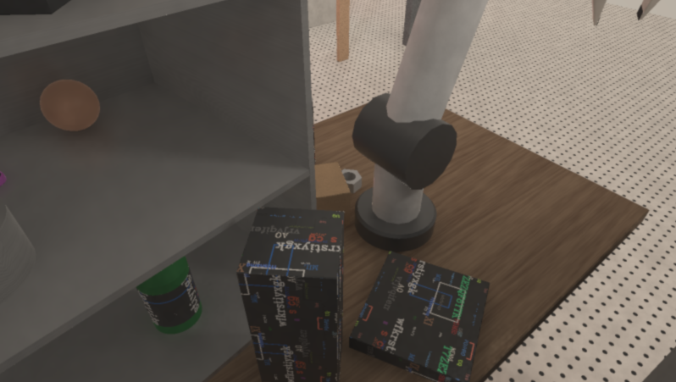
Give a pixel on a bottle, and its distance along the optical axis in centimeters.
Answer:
(172, 298), 46.7 centimeters

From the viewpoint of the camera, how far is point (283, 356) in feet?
1.28

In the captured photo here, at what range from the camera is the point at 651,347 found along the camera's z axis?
1.23 m

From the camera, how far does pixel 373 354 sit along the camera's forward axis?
483 millimetres

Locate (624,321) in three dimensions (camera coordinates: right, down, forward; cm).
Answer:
(88.9, 40.4, 130.1)

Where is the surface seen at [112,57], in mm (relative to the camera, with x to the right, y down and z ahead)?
(-283, -168, 539)

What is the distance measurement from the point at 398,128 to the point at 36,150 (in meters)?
0.40

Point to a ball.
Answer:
[69,105]

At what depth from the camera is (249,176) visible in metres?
0.43

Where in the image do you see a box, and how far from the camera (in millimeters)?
(423,320), 498 millimeters

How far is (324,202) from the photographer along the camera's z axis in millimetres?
613

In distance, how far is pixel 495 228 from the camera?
0.65m

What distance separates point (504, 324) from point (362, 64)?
248.0 cm

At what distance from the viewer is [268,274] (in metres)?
0.32

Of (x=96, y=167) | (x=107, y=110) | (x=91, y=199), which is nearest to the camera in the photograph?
(x=91, y=199)

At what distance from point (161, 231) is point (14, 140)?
25.3 centimetres

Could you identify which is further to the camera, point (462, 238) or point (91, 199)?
point (462, 238)

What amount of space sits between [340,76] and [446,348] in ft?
7.73

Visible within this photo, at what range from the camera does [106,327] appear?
511 mm

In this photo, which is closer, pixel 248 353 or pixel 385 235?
pixel 248 353
